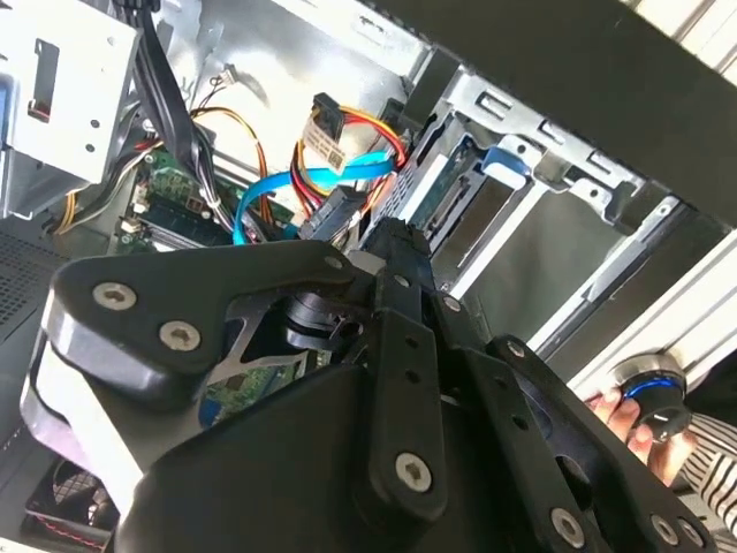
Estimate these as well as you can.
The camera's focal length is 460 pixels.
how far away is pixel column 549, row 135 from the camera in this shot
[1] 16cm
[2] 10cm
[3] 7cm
1

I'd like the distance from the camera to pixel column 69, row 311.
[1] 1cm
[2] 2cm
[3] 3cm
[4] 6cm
4

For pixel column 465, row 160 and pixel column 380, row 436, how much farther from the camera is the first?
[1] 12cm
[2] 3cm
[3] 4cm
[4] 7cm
1

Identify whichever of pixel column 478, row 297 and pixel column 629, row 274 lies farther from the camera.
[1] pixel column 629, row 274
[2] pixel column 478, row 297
2

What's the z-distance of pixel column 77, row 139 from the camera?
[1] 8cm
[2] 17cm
2

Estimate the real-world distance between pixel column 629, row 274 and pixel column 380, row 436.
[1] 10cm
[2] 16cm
2

